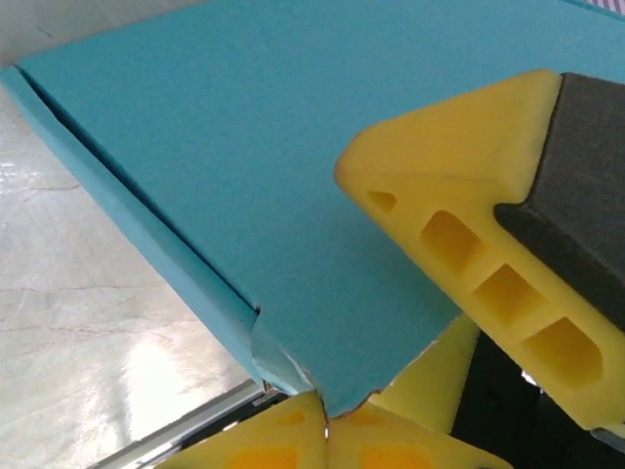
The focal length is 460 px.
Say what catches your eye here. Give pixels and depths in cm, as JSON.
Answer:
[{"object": "paper box", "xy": [249, 136], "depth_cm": 13.1}]

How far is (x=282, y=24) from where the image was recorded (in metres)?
0.174

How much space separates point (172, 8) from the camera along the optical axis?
0.585 feet

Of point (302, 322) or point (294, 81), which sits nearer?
point (302, 322)

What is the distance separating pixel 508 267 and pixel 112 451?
35.5cm

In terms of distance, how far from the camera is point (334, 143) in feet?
0.426

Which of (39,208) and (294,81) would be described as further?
(39,208)

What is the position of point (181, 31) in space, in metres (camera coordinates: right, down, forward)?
(-0.047, -0.072, 0.166)

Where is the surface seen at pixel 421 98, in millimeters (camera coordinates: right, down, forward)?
(35, -43, 146)

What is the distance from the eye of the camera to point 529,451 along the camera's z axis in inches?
4.69

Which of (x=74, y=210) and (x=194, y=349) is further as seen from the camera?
(x=194, y=349)

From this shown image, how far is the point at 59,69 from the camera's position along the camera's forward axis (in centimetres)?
14.7

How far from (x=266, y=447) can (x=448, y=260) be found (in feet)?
0.133

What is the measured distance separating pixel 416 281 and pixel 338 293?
1.7cm

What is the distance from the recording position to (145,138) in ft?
0.424

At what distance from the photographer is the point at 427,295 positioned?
0.320ft

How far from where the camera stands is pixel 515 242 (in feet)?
0.198

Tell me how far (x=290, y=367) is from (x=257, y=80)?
9.6cm
